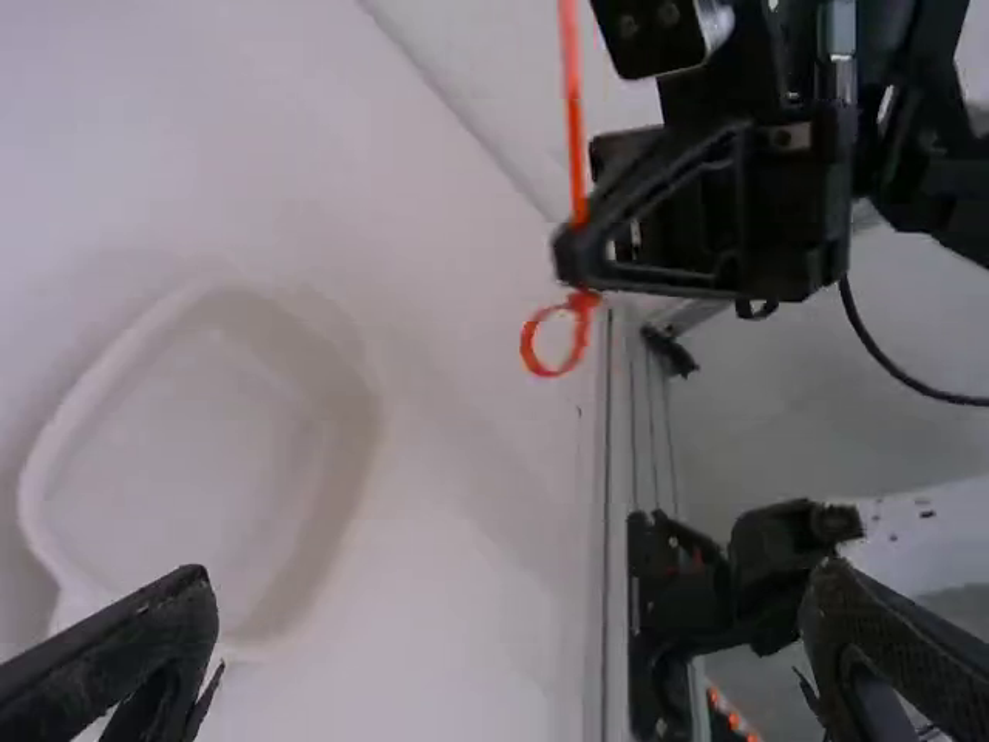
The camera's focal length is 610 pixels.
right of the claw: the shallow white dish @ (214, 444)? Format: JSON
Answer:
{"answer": false}
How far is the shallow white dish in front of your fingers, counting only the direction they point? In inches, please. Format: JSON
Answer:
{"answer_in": 8.0}
